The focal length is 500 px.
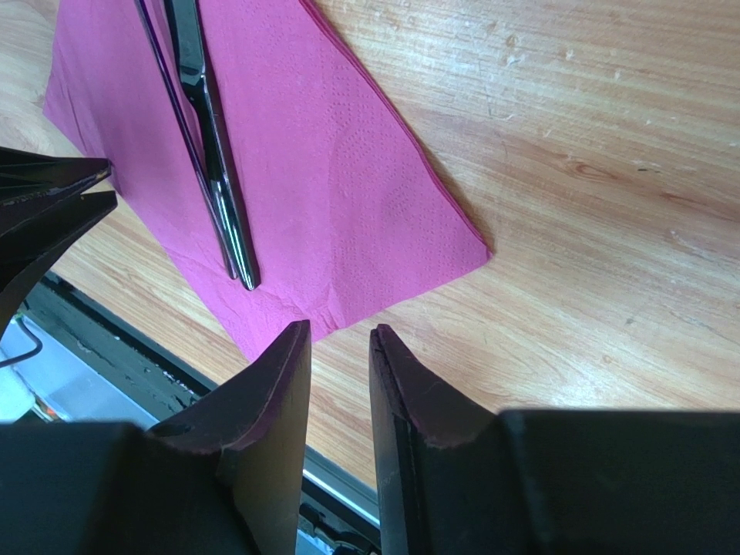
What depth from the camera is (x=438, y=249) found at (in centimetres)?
17.7

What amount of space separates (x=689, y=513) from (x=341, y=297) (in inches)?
7.64

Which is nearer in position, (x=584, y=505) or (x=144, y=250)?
(x=584, y=505)

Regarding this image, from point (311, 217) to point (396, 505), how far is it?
0.146m

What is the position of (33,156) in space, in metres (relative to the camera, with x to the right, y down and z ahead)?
(-0.181, -0.066, 0.255)

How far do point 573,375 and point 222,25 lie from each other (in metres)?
0.176

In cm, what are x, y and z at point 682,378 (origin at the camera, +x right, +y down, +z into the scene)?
(9.5, 3.0, 15.6)

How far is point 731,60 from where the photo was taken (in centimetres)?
10.7

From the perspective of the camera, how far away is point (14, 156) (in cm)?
25.1

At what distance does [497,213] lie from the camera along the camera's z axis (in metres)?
0.158

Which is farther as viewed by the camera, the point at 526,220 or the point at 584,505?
the point at 526,220

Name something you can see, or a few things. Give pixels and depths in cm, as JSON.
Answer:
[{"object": "straight black knife", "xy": [200, 104], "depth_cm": 19.6}, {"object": "woodgrain table", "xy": [605, 173], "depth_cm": 13.4}]

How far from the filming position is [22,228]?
0.252 meters

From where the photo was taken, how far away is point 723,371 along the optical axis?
0.147 meters

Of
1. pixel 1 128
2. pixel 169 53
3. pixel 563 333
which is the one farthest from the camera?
pixel 1 128

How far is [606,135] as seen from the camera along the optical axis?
0.422ft

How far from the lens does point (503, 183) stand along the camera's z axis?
152 mm

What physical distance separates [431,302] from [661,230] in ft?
0.279
